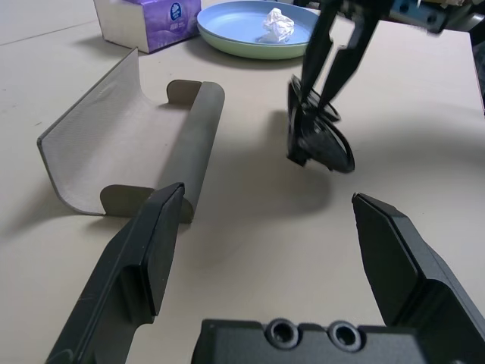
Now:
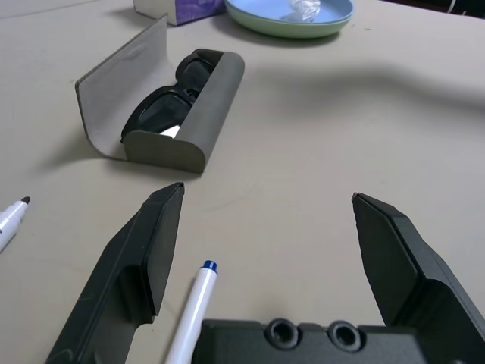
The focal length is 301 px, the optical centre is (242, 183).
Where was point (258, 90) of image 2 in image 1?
[240, 120]
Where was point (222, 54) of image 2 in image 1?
[200, 84]
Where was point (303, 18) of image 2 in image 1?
[278, 39]
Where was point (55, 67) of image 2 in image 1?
[18, 109]
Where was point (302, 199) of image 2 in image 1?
[301, 244]
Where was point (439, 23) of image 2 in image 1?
[409, 35]
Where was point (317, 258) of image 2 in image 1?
[326, 315]
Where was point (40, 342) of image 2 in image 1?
out of view
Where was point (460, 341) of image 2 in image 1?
on the gripper
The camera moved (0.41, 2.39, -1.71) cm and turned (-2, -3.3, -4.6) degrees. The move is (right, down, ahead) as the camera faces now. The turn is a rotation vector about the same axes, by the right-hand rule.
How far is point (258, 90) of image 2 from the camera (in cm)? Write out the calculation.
Same point in image 1: (240, 120)
Lens distortion: small
Without the rotation = (240, 120) rotated by (2, 3.3, 4.6) degrees = (263, 110)
Parallax in y = 110 - 90 = 20 px
Pixels from centre = 110 - 183 = -73 px
Depth = (focal length * move down - pixels from centre * move ahead) / parallax = (301 * 2.39 - (-73) * (-1.71)) / 20 = (719.39 - 124.83) / 20 = 594.56 / 20 = 29.7 cm
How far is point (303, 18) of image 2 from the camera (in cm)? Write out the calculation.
Same point in image 1: (278, 39)
Lens distortion: small
Without the rotation = (278, 39) rotated by (2, 3.3, 4.6) degrees = (309, 29)
Parallax in y = 29 - 18 = 11 px
Pixels from centre = 29 - 183 = -154 px
Depth = (focal length * move down - pixels from centre * move ahead) / parallax = (301 * 2.39 - (-154) * (-1.71)) / 11 = (719.39 - 263.34) / 11 = 456.05 / 11 = 41.5 cm
